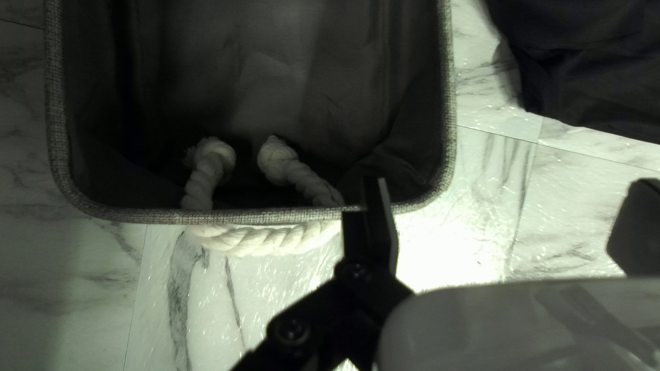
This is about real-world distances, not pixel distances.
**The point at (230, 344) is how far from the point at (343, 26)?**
~26.9 cm

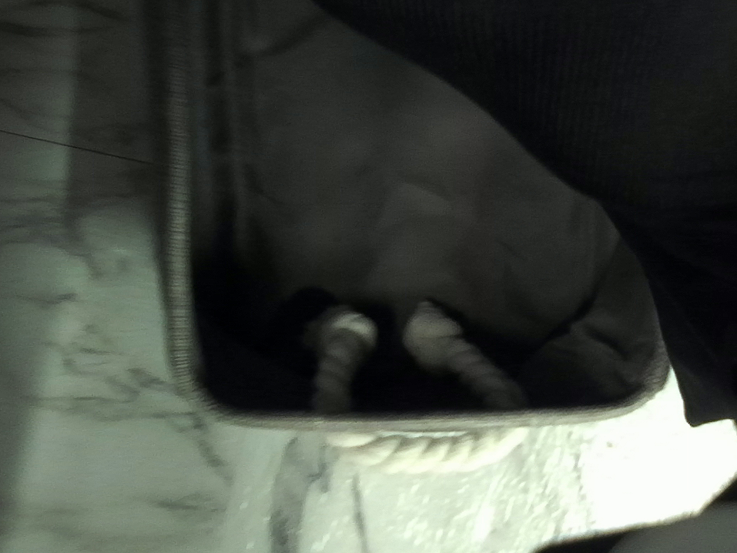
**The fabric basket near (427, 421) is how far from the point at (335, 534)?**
~15.2 cm

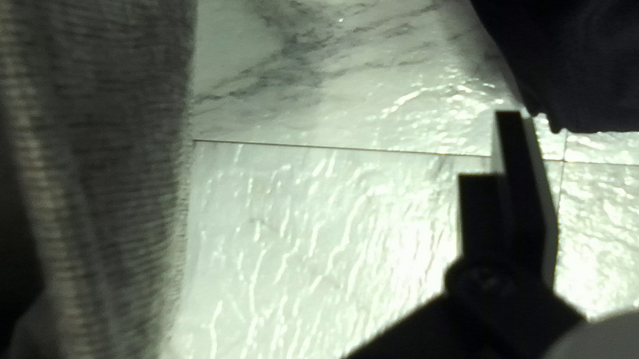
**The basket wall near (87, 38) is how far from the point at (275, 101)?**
~11.2 cm

